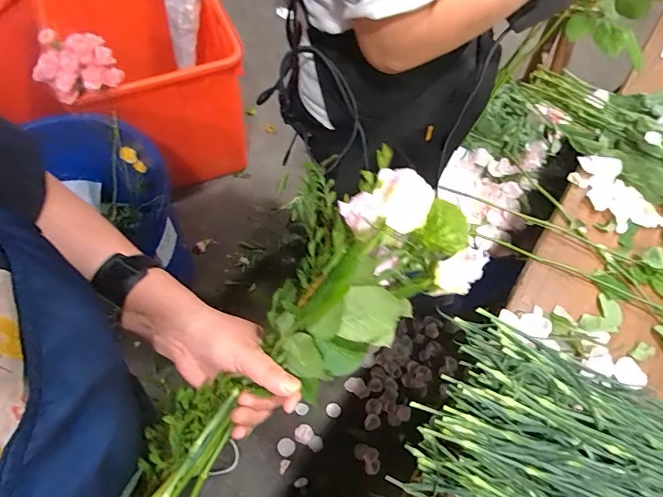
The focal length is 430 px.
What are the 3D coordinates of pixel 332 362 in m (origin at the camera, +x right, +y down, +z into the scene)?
(0.001, 0.103, 0.384)

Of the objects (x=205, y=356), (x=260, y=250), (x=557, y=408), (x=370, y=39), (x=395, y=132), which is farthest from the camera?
(x=260, y=250)

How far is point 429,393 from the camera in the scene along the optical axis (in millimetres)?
1340

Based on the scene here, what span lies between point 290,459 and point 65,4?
1.580 meters

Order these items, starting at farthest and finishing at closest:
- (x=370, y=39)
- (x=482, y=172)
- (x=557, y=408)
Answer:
(x=482, y=172) > (x=557, y=408) > (x=370, y=39)

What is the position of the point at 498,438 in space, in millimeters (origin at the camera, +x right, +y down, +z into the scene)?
(201, 229, 514)

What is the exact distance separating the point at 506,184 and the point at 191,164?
1073mm

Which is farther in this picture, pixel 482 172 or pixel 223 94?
pixel 223 94

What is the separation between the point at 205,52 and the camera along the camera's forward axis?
143.8 centimetres

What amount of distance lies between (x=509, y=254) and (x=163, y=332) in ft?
2.544

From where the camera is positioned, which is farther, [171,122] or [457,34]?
[171,122]

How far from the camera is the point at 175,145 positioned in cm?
141.9

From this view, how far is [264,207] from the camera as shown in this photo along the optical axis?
1.636 m

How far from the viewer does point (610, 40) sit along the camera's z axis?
56.4 cm

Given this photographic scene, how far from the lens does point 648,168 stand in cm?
74.7

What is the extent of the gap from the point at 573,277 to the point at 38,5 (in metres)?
1.684

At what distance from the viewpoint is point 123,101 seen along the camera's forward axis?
115.6 centimetres

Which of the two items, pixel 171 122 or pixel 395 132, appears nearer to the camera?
pixel 395 132

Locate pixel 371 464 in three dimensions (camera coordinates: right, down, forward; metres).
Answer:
(0.118, 0.630, 1.243)

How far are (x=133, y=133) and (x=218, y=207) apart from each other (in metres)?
0.574

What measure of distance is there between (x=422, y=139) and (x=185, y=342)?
0.444m

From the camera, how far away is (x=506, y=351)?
0.558 meters

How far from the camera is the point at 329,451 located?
125.4 cm
